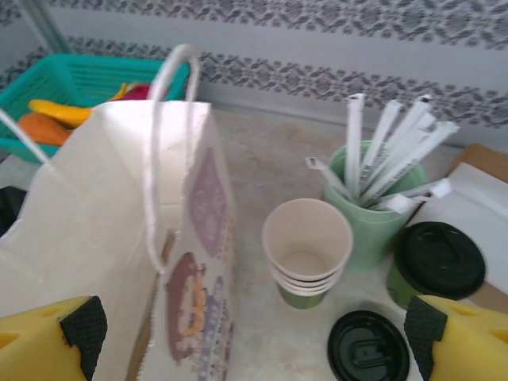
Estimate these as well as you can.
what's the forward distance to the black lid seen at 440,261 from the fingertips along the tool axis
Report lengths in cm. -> 18.6 centimeters.
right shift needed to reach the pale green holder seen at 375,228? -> Yes.
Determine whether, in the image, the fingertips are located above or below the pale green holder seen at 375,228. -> Below.
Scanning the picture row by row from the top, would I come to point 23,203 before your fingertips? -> Yes.
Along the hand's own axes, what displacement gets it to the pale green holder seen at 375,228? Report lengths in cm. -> Right 13.3 centimeters, down 11.0 centimeters, forward 22.1 centimeters.
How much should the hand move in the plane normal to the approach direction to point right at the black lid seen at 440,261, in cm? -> Right 19.1 centimeters, down 12.8 centimeters.
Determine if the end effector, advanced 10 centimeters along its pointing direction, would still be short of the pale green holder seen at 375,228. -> Yes.
